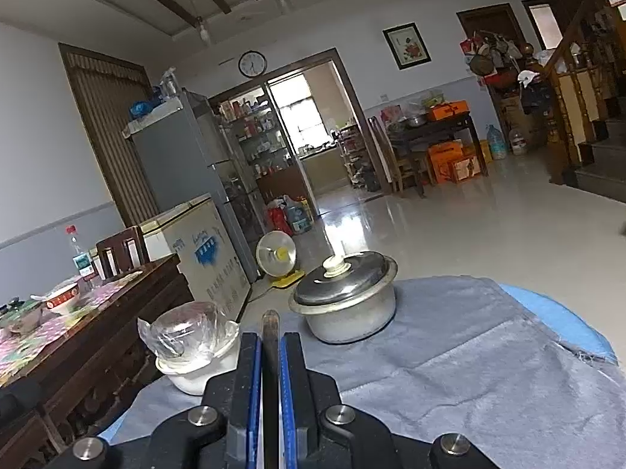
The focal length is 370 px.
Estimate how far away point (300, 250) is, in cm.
377.5
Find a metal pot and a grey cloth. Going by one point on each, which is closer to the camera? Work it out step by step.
Metal pot: pixel (347, 298), depth ≈ 62.2 cm
Grey cloth: pixel (464, 361), depth ≈ 46.8 cm
Depths: 46.8 < 62.2
Answer: grey cloth
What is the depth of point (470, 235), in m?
2.349
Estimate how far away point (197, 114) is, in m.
3.136
